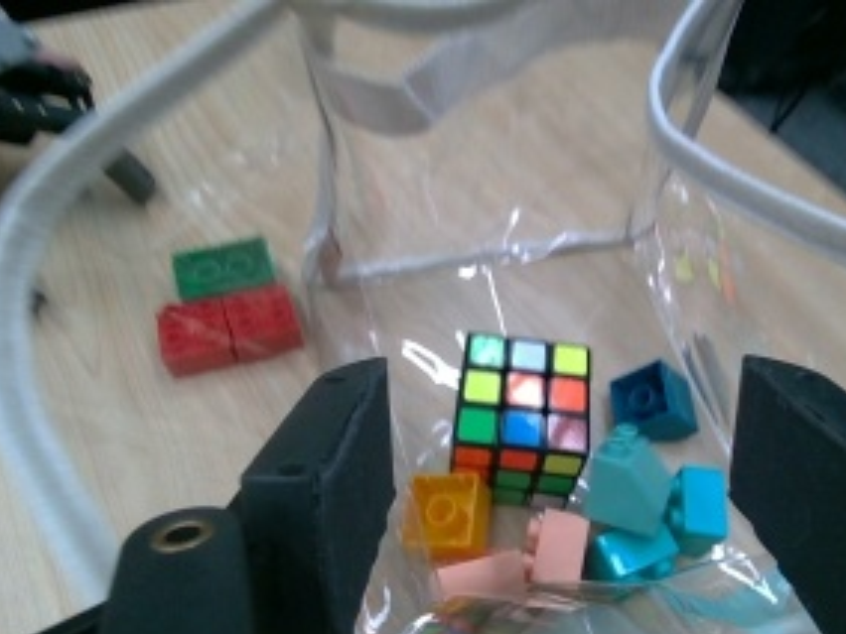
(1) In image coordinates where x increases rightward, what sign, negative or positive, does the horizontal displacement from the colour cube at (519, 433) to the red studded plastic brick at (260, 317) have?
Solution: negative
(2) Turn the picture a full 360 degrees. Is the red studded plastic brick at (260, 317) now to the left or right of the colour cube at (519, 433)?
Solution: left
